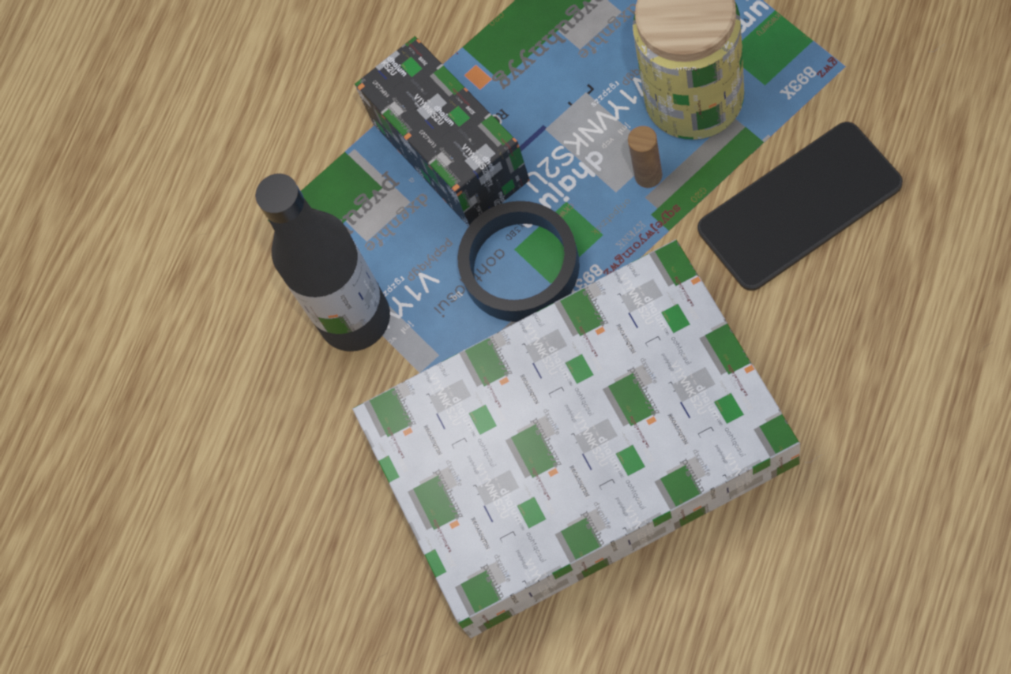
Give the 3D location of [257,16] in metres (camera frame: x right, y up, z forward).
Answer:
(-0.217, 0.280, 1.532)

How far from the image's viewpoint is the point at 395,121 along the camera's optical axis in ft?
4.56

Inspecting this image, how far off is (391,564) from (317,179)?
13.32 inches

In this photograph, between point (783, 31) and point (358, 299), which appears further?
point (783, 31)

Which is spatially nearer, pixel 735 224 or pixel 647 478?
pixel 647 478

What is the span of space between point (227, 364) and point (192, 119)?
23.1cm

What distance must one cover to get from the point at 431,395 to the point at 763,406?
0.812 ft

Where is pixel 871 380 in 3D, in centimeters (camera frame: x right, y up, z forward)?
(27.8, -3.3, 133.0)

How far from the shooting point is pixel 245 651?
132.8cm

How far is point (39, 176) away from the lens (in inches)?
59.33

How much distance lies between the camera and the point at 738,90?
1387mm

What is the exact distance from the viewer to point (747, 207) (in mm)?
1388

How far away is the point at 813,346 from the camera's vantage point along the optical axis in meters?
1.35

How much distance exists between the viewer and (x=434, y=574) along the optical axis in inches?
50.07

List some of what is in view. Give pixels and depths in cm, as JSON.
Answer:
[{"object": "jar", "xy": [690, 64], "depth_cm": 131.2}]

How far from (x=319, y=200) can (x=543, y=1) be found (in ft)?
0.84

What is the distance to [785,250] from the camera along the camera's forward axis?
53.93 inches

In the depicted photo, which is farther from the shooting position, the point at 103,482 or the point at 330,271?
the point at 103,482
